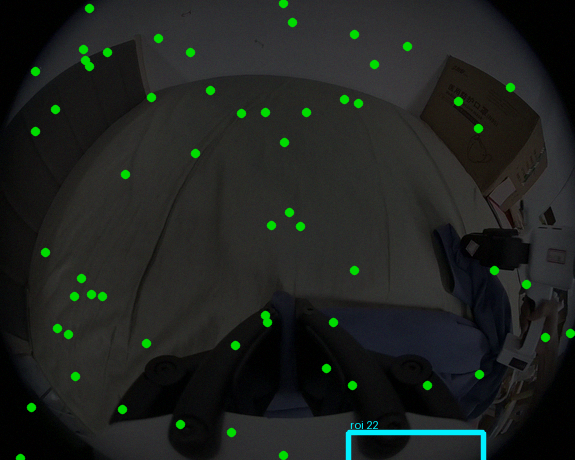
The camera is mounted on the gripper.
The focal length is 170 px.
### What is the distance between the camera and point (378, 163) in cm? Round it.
approx. 26 centimetres

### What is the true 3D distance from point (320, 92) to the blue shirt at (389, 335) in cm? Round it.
approx. 66 centimetres

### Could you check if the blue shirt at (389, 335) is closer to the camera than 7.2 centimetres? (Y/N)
N

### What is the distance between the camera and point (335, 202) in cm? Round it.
approx. 20 centimetres

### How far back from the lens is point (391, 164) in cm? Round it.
approx. 27 centimetres

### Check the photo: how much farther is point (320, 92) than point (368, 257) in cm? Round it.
approx. 28 centimetres

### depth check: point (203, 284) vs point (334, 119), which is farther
point (334, 119)

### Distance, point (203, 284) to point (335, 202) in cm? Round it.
approx. 17 centimetres

